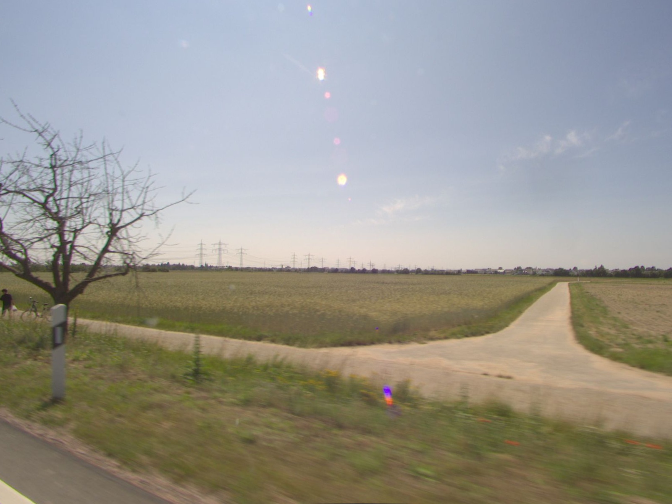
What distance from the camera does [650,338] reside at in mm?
15306

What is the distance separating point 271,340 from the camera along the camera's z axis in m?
14.9

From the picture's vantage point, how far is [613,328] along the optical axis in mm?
18138

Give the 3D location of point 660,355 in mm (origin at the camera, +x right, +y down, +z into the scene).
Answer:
(9696, 2979, 11701)

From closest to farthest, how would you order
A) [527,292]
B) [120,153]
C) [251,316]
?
[120,153]
[251,316]
[527,292]

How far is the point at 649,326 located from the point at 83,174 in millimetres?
23557

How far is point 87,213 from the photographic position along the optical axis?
11986 mm

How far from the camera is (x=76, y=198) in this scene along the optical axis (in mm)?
10847

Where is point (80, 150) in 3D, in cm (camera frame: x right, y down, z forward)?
(-609, -232, 1030)

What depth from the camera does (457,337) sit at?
51.4 ft

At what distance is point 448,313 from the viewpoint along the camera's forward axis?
17.7 m

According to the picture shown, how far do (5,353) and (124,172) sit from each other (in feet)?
21.0

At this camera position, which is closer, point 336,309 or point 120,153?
point 120,153

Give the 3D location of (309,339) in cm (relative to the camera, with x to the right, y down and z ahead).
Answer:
(-91, 294, 1444)

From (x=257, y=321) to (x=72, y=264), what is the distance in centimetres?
665

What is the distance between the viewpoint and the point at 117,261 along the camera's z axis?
11.7 meters

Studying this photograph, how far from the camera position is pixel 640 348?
13.6 m

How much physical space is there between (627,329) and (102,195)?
21.2 metres

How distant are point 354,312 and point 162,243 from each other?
26.5 ft

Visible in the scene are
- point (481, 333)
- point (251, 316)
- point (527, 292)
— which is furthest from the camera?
point (527, 292)

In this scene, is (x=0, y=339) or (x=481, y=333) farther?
(x=481, y=333)

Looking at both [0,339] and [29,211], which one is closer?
[0,339]

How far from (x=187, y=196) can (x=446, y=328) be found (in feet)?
37.0
